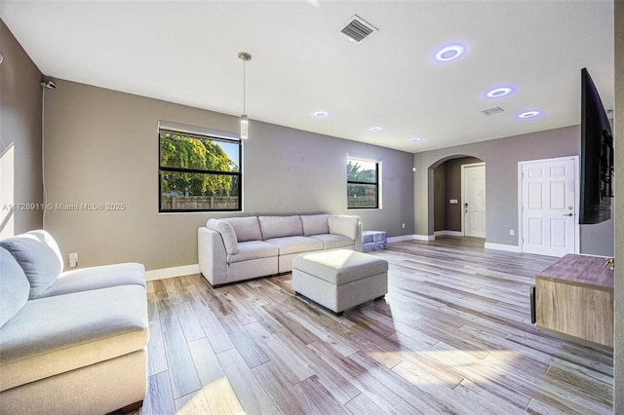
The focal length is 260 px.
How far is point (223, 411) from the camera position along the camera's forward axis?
132cm

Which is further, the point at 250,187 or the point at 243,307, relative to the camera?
the point at 250,187

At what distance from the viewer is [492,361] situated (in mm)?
1704

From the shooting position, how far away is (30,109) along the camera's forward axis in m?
2.54

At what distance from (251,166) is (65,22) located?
256cm

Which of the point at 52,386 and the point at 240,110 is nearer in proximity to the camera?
the point at 52,386

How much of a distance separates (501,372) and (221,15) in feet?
10.3

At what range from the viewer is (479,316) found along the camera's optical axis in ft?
7.77

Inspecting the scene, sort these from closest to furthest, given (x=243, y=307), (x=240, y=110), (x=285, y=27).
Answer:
(x=285, y=27) → (x=243, y=307) → (x=240, y=110)

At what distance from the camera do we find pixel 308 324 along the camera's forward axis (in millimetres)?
2219

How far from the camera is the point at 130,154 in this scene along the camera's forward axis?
11.0 ft

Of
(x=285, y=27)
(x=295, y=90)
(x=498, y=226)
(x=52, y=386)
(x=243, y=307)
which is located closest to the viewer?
(x=52, y=386)

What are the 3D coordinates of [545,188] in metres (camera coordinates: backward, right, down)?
(-5.03, 4.59, -0.37)

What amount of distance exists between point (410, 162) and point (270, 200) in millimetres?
4548

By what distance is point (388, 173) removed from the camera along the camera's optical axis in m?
6.62

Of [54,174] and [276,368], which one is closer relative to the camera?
[276,368]

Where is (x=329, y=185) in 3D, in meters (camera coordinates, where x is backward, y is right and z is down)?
(-5.45, 0.36, -0.47)

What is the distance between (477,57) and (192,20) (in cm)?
259

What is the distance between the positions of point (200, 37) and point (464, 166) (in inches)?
315

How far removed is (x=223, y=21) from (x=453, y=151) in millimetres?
6019

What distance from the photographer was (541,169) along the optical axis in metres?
5.06

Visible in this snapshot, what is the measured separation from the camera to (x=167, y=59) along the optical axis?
8.37 ft

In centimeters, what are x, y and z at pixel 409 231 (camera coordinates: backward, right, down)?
(-717, 275, 67)
